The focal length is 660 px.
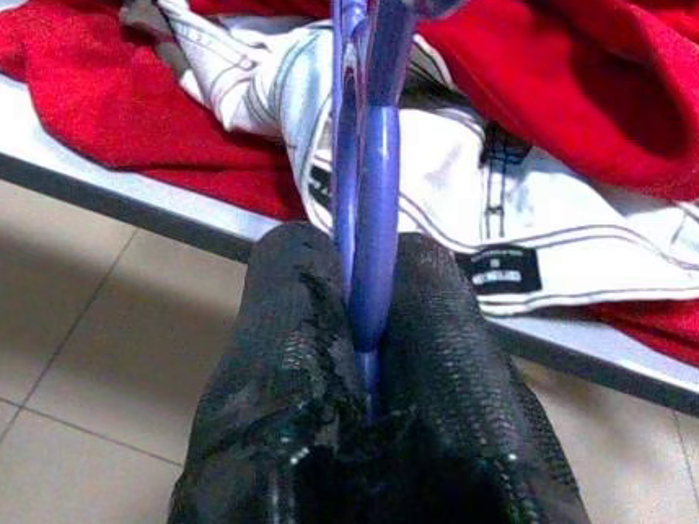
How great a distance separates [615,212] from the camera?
0.277m

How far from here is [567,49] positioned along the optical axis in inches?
11.24

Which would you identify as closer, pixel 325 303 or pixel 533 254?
pixel 325 303

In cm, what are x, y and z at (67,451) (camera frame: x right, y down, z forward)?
(-37.3, 25.1, 85.7)

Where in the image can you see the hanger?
(362, 144)

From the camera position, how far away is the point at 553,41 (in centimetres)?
28.6

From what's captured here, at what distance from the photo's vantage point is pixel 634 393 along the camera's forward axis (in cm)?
30.0

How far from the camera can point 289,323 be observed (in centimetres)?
6.6

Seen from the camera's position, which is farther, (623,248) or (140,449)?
(140,449)

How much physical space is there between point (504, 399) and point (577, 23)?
0.258m

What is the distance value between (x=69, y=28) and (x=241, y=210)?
0.150 m

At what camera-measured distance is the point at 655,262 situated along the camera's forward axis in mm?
267

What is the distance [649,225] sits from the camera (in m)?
0.280

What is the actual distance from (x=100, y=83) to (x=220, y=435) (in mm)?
282

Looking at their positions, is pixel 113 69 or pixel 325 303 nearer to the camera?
pixel 325 303

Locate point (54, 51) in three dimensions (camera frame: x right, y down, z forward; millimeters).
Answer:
(-144, -103, 304)

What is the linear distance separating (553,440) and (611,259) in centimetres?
22.1

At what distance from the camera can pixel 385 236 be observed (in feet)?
0.236
